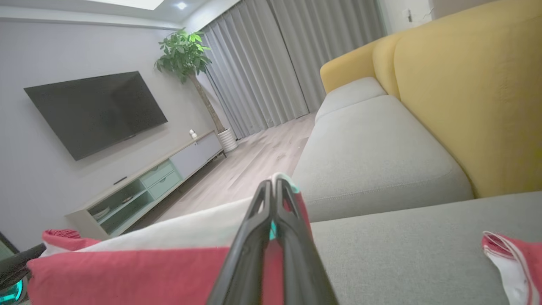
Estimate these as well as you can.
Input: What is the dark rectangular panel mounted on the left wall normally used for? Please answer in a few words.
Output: Watching programmes and videos
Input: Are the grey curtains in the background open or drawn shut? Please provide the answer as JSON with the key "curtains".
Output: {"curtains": "drawn shut"}
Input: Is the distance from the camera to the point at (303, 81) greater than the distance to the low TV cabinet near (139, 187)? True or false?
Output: true
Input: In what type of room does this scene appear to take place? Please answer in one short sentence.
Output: The scene appears to take place in a living room.
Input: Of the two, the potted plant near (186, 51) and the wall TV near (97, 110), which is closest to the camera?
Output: It's the wall TV.
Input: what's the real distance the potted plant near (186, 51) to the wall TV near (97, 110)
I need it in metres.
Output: ~1.64m
